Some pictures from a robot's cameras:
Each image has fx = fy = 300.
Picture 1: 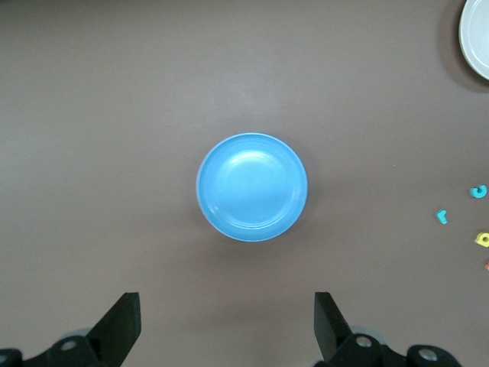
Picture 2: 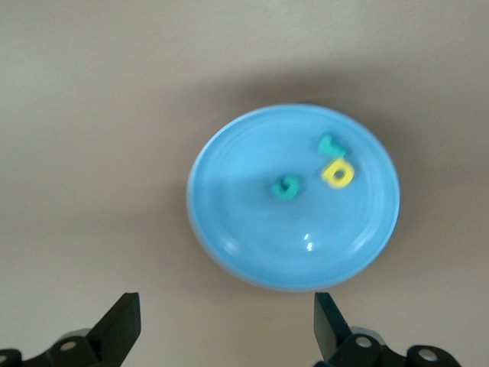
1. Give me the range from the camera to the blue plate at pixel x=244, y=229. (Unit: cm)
31.7
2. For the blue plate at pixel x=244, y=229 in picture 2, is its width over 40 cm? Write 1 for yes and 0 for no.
0
